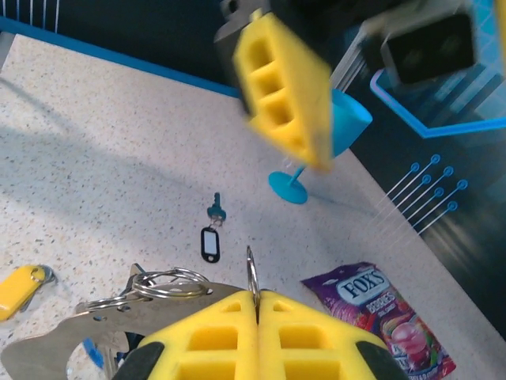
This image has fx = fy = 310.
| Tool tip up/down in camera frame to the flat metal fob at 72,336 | down |
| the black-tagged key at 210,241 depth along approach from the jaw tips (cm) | 23 |
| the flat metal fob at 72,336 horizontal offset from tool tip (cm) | left: 8 |
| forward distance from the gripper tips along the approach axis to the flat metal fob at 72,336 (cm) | 3 |
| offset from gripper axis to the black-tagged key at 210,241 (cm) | left: 5 and down: 14 |
